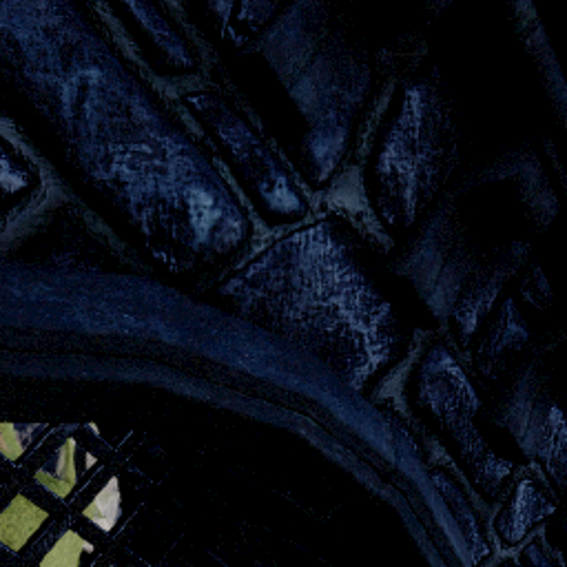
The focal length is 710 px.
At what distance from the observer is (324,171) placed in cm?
280

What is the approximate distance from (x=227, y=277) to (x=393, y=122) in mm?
986

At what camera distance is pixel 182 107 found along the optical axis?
2.46 meters

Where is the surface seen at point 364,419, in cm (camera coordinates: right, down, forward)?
(33, 56, 278)

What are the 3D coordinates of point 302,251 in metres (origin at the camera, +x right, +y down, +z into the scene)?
(0.08, -0.11, 2.77)

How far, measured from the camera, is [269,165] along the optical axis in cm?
266

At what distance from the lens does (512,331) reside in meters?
3.53

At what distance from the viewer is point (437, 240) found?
299 centimetres

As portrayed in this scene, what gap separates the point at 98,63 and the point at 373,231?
4.05 feet

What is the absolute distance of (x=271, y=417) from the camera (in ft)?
8.02

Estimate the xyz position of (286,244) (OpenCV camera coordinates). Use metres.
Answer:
(0.02, -0.13, 2.73)

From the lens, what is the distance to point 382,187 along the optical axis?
9.75ft

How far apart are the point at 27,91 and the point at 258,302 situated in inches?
40.2

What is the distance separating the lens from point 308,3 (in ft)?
8.40

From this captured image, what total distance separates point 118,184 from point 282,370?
827 mm

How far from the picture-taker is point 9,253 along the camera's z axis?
2178 millimetres
